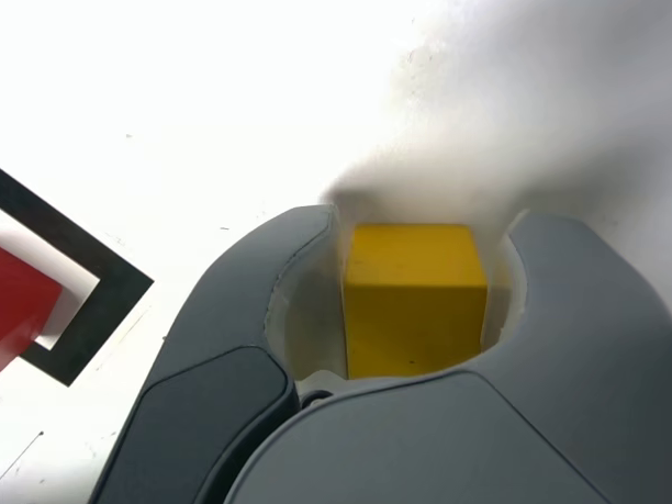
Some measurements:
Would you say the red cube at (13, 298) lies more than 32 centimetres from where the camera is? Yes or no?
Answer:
No.
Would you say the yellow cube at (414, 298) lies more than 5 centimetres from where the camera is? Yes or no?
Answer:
Yes.
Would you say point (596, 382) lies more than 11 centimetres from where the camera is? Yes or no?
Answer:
No.
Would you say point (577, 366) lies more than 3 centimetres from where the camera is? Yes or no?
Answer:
Yes.
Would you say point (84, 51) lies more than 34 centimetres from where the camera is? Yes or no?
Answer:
No.
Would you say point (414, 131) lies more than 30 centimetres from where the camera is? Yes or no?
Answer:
No.
